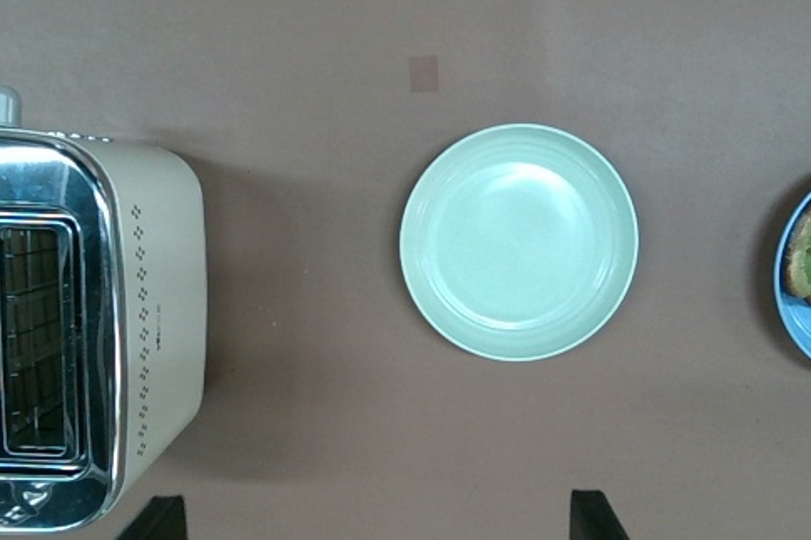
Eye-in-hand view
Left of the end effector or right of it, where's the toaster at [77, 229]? left
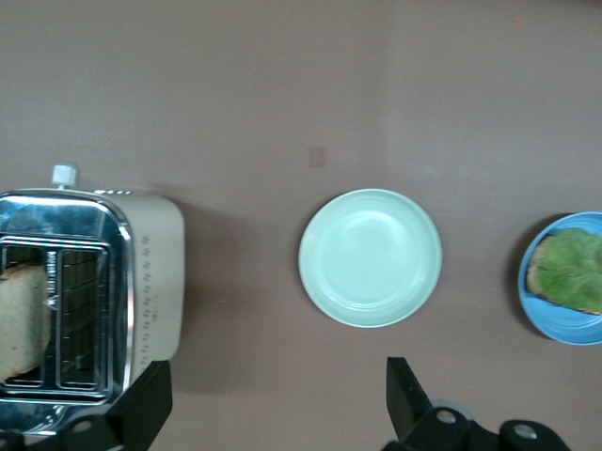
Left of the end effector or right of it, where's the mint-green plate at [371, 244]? right
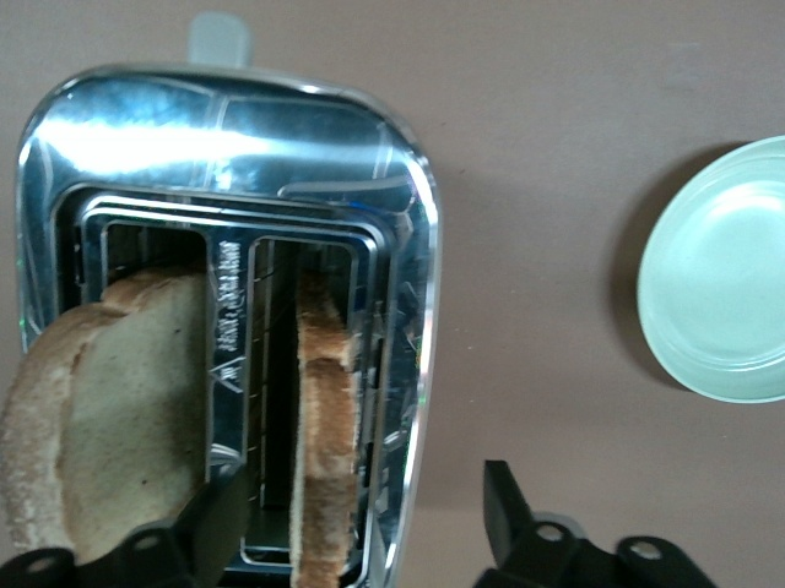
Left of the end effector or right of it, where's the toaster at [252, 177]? left
